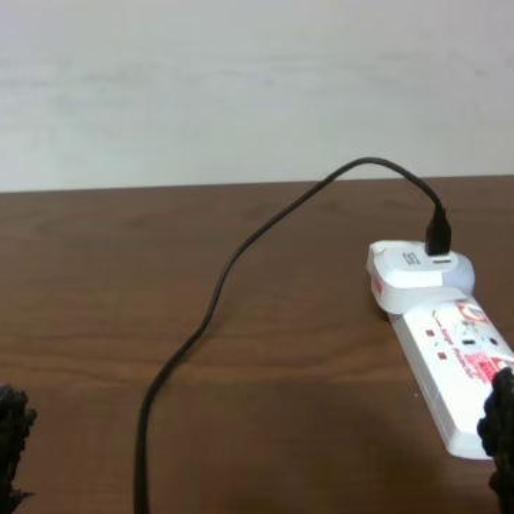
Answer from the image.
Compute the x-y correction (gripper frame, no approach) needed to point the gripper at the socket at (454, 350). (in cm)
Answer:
right 13.7 cm, down 11.1 cm
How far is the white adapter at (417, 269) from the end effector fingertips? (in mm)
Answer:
266 mm
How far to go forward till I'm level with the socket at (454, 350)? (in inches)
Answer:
7.0 in
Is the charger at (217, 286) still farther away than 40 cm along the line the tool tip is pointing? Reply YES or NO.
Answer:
NO
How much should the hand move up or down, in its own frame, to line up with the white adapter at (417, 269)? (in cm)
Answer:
down 7.5 cm
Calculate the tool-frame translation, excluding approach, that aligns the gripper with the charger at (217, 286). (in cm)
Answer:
left 2.4 cm, down 12.1 cm
